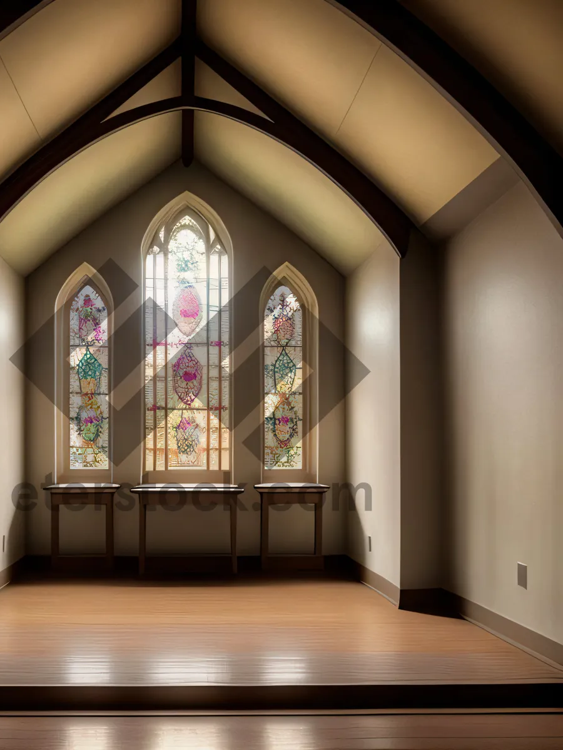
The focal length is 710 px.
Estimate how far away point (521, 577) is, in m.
4.145
